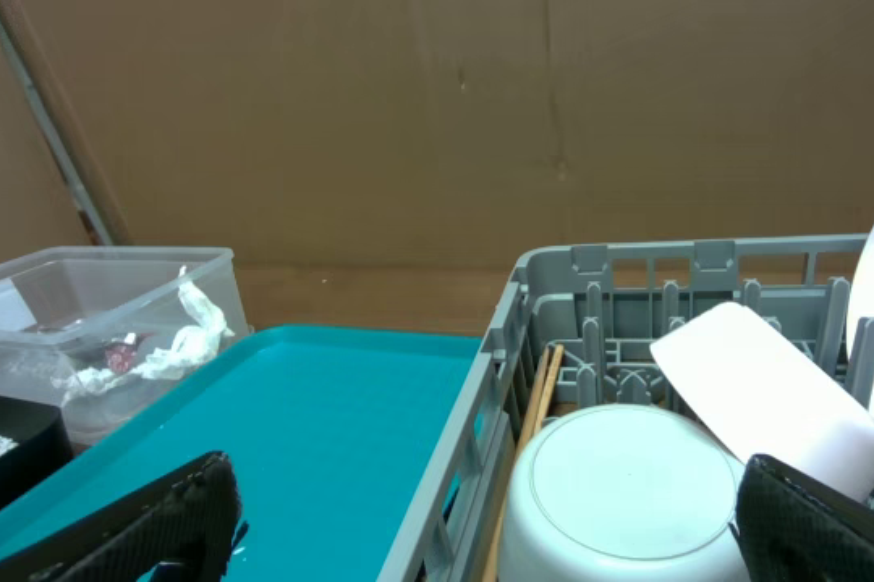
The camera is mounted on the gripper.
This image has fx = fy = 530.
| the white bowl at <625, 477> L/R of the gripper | right |
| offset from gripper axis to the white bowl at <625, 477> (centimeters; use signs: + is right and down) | 5.5, 8.4 |
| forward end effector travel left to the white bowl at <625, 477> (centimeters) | 8.7 |
